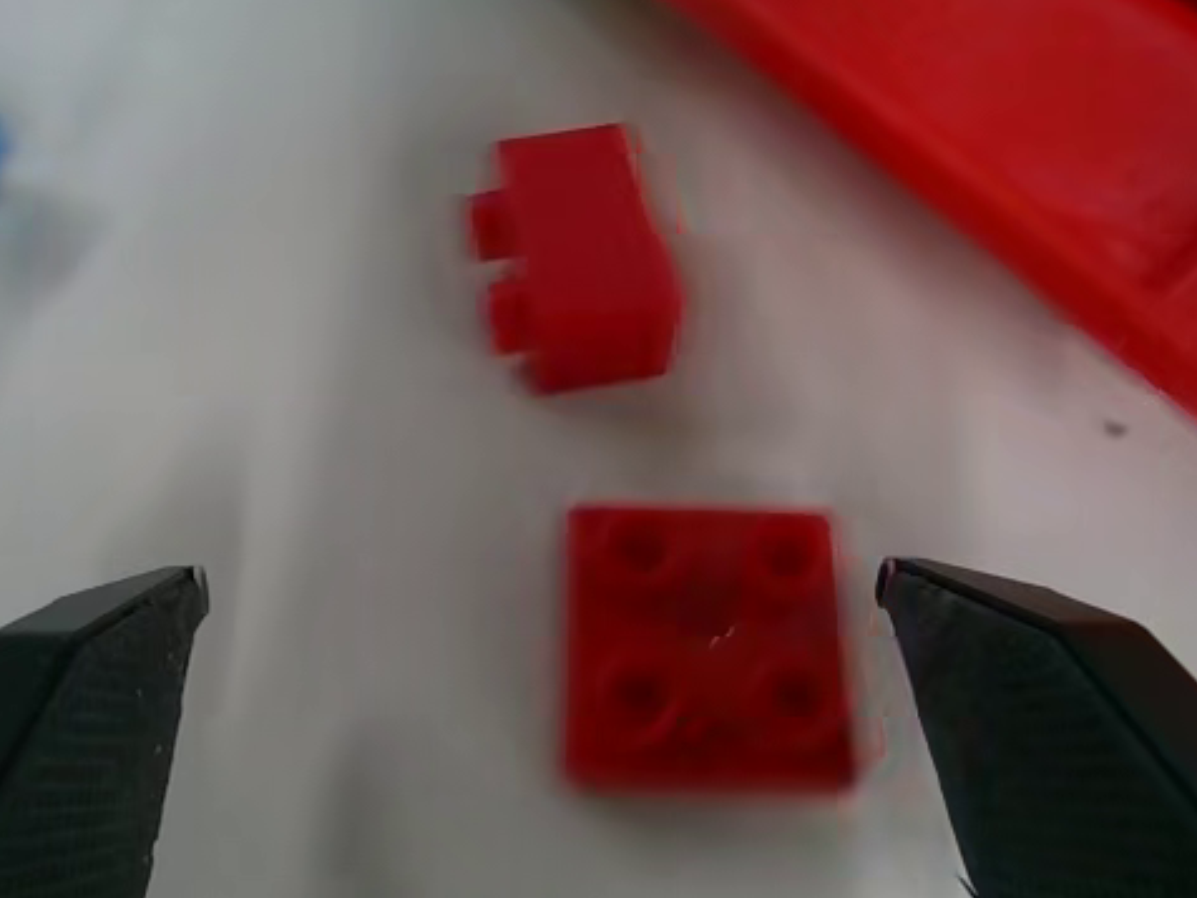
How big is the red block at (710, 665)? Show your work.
True size ≈ 3.2 cm
Edges: (710, 511), (710, 791)
Size in pixels = 791 - 511 = 280 px
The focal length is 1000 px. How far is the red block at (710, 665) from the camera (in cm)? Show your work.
Depth = focal length · true size / size in pixels = 1000 · 3.2 / 280 = 11.4 cm
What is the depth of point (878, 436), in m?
0.137
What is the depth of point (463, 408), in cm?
14.1
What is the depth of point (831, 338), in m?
0.143
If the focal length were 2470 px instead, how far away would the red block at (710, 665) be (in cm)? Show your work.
Depth = focal length · true size / size in pixels = 2470 · 3.2 / 280 = 28.2 cm
